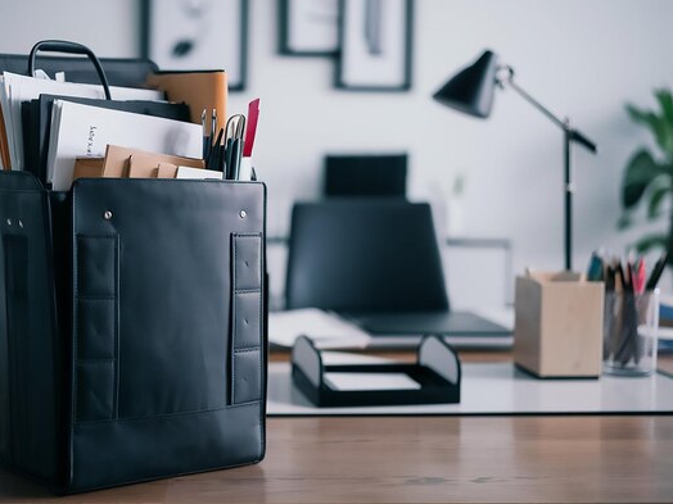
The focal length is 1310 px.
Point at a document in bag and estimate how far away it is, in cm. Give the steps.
Position in the image: (112, 130)
Endpoints: (50, 140), (201, 131)
Size in pixels = √((201 − 50)² + (140 − 131)²) = 151 px
Actual size ≈ 18.1 cm
Depth = focal length × actual size ÷ size in pixels = 1310 × 18.1 ÷ 151 = 157.0 cm
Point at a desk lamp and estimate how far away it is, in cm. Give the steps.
Position in the image: (479, 104)
Endpoints: (469, 66), (572, 258)
Size in pixels = √((572 − 469)² + (258 − 66)²) = 218 px
Actual size ≈ 44.1 cm
Depth = focal length × actual size ÷ size in pixels = 1310 × 44.1 ÷ 218 = 265.0 cm
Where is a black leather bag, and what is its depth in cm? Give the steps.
Position in the image: (125, 328)
Endpoints: (114, 485), (132, 180)
Size in pixels = √((132 − 114)² + (485 − 180)²) = 306 px
Actual size ≈ 35.9 cm
Depth = focal length × actual size ÷ size in pixels = 1310 × 35.9 ÷ 306 = 153.7 cm
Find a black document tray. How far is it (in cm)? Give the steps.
Position in the image: (423, 372)
Endpoints: (293, 377), (460, 377)
Size in pixels = 460 − 293 = 167 px
Actual size ≈ 24.6 cm
Depth = focal length × actual size ÷ size in pixels = 1310 × 24.6 ÷ 167 = 193.0 cm
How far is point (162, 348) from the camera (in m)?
1.54
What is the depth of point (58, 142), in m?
1.54
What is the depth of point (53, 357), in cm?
149.5
